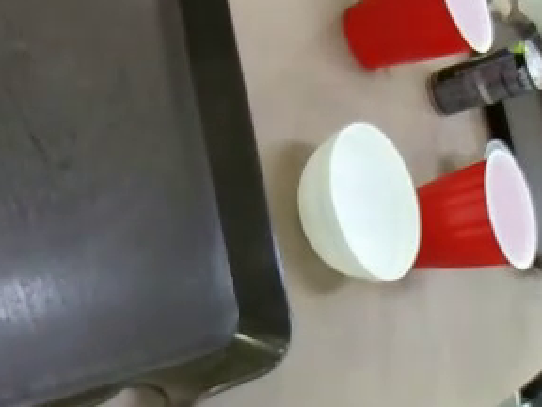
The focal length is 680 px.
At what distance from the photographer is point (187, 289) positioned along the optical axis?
0.400m

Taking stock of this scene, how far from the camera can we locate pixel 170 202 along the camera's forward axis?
406 mm

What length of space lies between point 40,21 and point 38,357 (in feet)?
0.589

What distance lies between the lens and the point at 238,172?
1.398ft

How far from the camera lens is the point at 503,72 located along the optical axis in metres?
0.618

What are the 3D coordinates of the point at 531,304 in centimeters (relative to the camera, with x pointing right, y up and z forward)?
(32.4, -12.1, 79.9)

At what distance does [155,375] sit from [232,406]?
0.069 metres

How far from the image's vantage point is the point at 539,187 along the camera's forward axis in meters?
0.840

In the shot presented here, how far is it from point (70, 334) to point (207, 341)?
97 mm

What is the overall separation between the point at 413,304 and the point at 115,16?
0.352m

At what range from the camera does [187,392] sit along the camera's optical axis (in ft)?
1.177

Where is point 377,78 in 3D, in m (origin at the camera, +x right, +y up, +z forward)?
(0.094, 0.114, 0.603)

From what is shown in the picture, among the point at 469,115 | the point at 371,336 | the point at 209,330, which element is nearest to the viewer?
the point at 209,330

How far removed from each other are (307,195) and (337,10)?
20.3 cm

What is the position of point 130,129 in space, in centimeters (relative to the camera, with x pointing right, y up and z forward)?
(-8.2, 4.4, 39.4)

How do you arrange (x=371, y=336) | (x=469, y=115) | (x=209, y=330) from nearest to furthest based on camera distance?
1. (x=209, y=330)
2. (x=371, y=336)
3. (x=469, y=115)

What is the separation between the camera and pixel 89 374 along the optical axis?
337mm

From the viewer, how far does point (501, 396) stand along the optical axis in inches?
26.88

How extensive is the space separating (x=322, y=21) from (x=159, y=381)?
333 millimetres

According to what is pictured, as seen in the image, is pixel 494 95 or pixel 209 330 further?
pixel 494 95

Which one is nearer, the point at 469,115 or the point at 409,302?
the point at 409,302

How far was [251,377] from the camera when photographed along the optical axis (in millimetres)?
395

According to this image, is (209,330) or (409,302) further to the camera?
(409,302)
